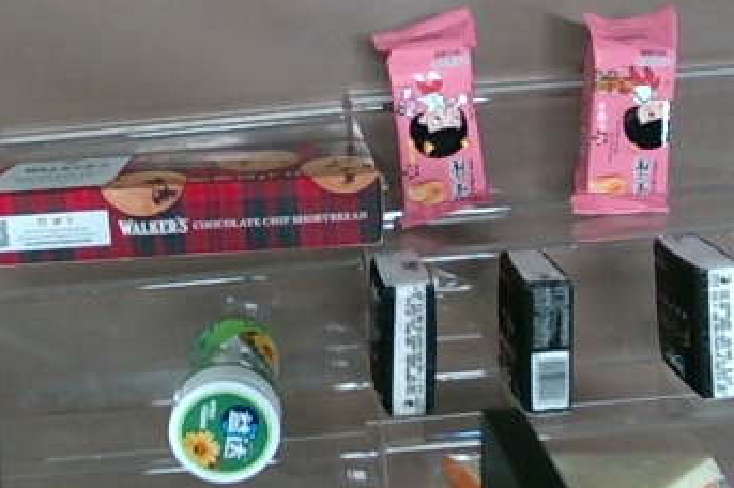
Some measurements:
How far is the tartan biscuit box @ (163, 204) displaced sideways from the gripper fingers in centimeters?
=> 6.4 left
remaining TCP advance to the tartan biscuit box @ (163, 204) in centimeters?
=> 28.6
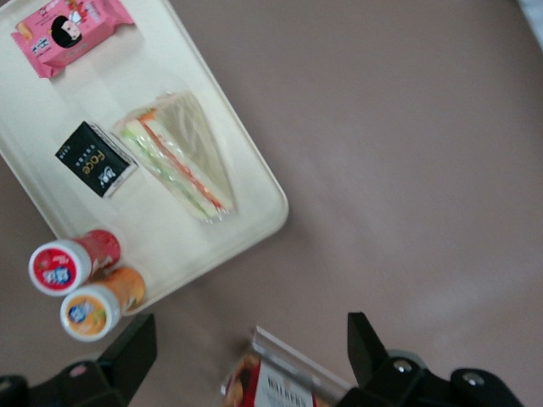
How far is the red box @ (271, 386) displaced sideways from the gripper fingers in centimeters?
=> 0.5 right
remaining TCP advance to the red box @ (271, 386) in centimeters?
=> 17.9
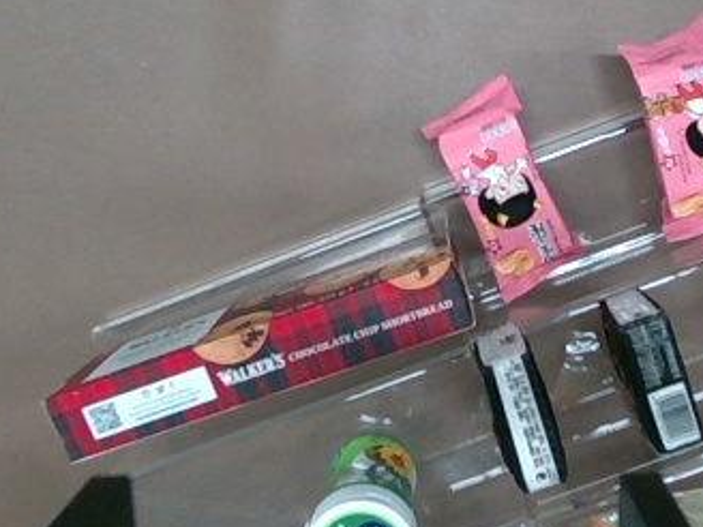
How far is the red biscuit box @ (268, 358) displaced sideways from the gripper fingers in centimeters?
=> 8.3 left
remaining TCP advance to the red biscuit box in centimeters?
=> 28.8
